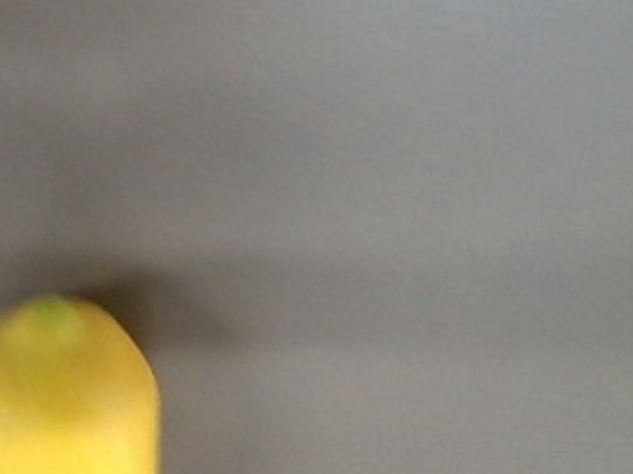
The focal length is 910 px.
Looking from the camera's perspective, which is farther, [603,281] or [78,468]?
[603,281]

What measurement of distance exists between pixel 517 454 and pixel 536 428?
0.010 metres

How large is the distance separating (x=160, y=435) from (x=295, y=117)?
0.109m

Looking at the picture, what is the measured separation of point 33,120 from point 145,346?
3.00 inches

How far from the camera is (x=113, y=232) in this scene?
10.11 inches

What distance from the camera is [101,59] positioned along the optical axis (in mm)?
239

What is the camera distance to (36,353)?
22.8 cm

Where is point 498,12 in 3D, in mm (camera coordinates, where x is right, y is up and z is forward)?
(47, 59, 246)

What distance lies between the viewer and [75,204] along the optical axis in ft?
0.830

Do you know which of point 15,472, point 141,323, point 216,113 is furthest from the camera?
point 141,323

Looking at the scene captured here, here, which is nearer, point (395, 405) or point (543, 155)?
point (543, 155)

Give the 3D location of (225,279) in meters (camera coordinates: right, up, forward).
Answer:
(-0.027, -0.012, 0.265)

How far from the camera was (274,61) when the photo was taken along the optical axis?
24.4 centimetres

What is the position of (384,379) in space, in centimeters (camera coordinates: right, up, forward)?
(1.9, -4.2, 28.1)

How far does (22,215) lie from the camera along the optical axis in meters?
0.253

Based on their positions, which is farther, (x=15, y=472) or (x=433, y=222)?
(x=433, y=222)

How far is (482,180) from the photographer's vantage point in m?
0.262

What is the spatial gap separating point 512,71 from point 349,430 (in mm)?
118

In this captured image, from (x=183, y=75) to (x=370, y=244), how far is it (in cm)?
7.2

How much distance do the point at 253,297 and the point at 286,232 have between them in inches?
0.89

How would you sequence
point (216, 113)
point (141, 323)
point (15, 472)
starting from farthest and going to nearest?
point (141, 323), point (216, 113), point (15, 472)

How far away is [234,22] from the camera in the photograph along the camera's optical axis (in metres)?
0.239

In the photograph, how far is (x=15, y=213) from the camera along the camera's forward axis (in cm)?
25.2
